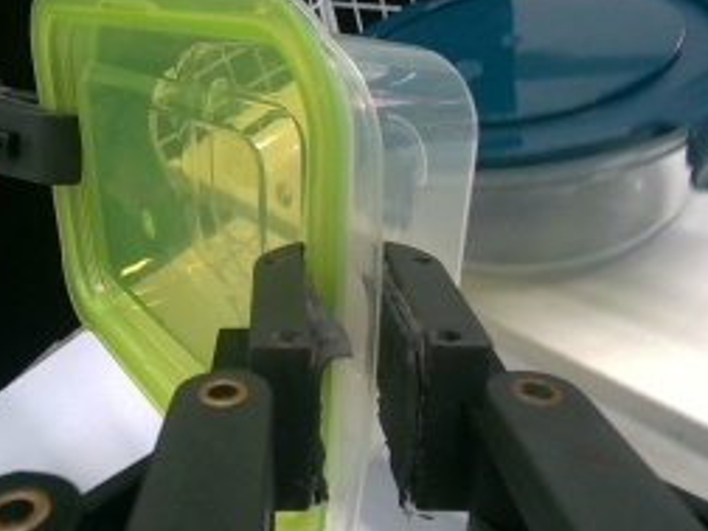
The depth of the blue-lidded bowl at <597, 80> exceeds that of the spot at pixel <467, 434> by 5.0in.
The spot at pixel <287, 355> is at a depth of 2.9in.
The spot at pixel <695, 408> is at a depth of 7.3in.
The distance from the camera to the spot at pixel <504, 276> is 9.3in.
Looking at the spot at pixel <703, 296> and the spot at pixel <164, 7>, the camera sits closer to the spot at pixel <164, 7>.
The scene depth at the spot at pixel <493, 167> is 7.4in.
